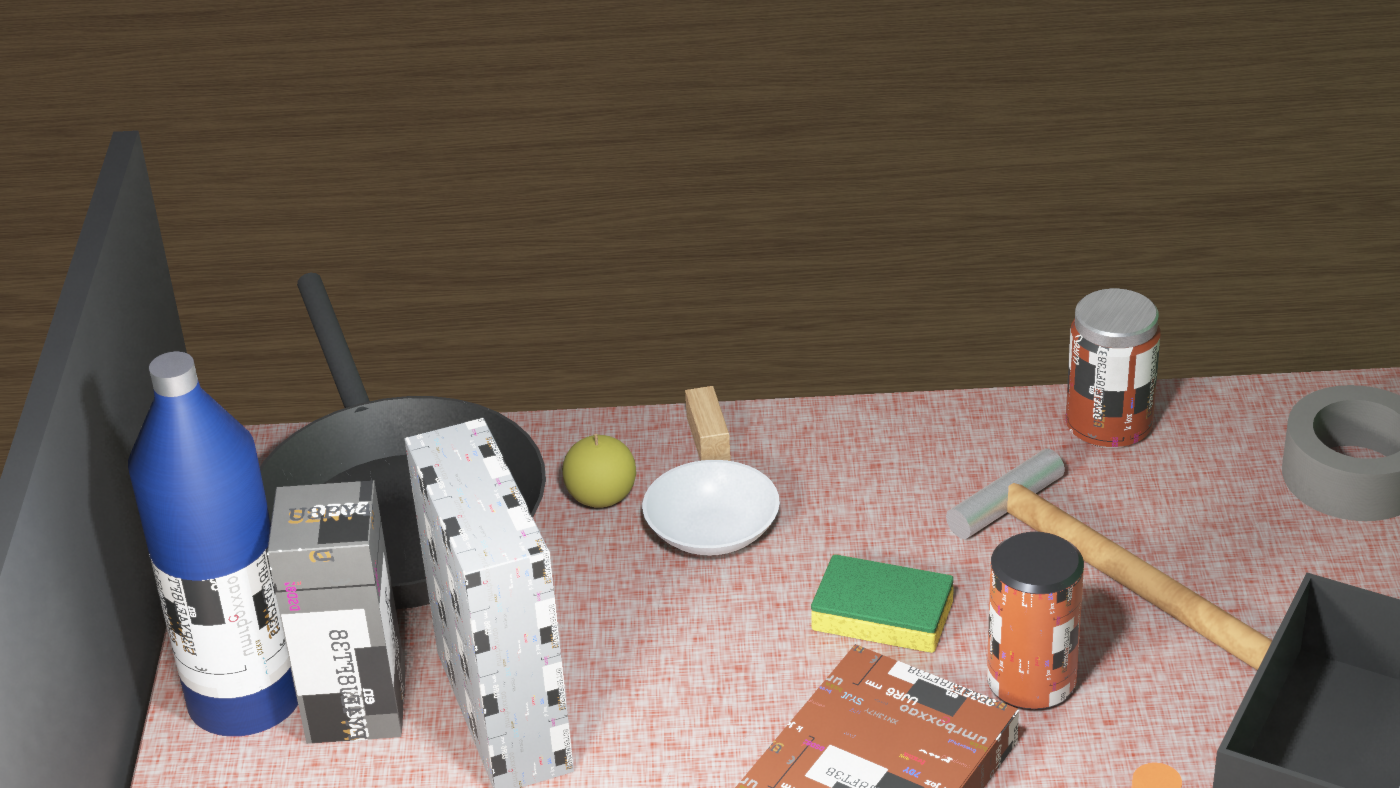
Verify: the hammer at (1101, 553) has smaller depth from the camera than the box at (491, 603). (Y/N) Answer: N
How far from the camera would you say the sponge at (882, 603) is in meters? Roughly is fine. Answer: 1.8 metres
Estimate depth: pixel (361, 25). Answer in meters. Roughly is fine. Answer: 4.3 metres
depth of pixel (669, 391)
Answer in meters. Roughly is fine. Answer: 3.4 metres
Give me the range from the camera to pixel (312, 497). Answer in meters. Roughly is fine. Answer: 1.7 metres
